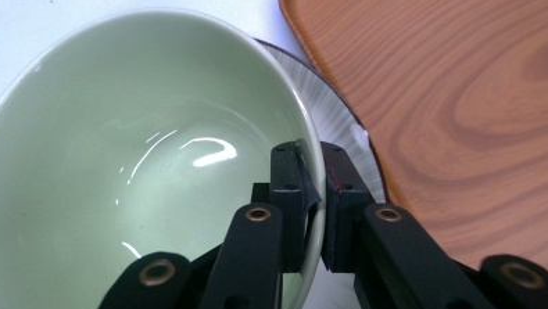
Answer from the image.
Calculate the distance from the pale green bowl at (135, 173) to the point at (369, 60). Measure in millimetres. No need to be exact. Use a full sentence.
The point at (369, 60) lies at a distance from the pale green bowl at (135, 173) of about 140 millimeters.
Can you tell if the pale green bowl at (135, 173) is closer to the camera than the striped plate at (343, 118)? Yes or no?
no
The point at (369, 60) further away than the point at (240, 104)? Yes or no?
yes
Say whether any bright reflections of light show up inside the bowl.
Yes, there are bright white reflections on the bowl's glossy inner surface.
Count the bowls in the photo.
There is one bowl.
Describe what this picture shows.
A black two-fingered gripper is holding the rim of a pale green bowl, with a striped plate beneath it and a brown wood-grain tray to the right on a white surface.
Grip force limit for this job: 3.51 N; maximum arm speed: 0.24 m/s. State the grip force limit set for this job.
The grip force limit is 3.51 N.
